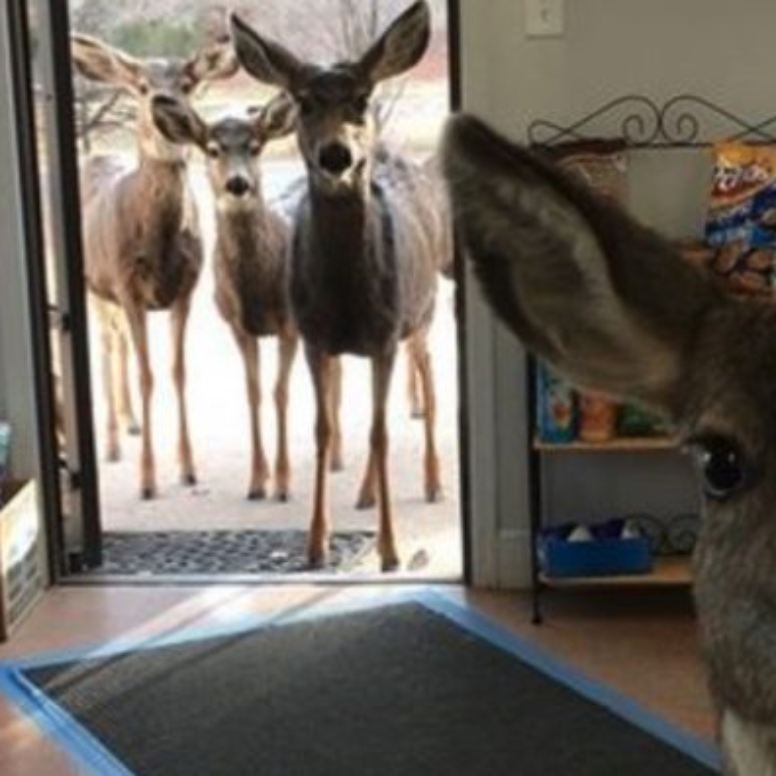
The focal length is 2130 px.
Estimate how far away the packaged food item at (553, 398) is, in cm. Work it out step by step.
Opposite edges: (547, 365), (549, 444)
Actual size: about 17.2 cm
Size in pixels = sqrt((549 - 547)^2 + (444 - 365)^2) = 79 px
Depth = focal length * actual size / size in pixels = 2130 * 17.2 / 79 = 463.7 cm
